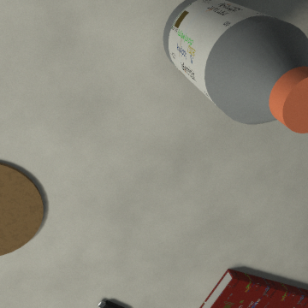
The camera is separated from the bottle at <250, 64> by 8 inches.
Of pixel <133, 5> and pixel <210, 175>, nearest the camera position is pixel <133, 5>.
The distance from the camera to pixel <243, 210> minus the distance to pixel <183, 114> comes out to 3 inches.
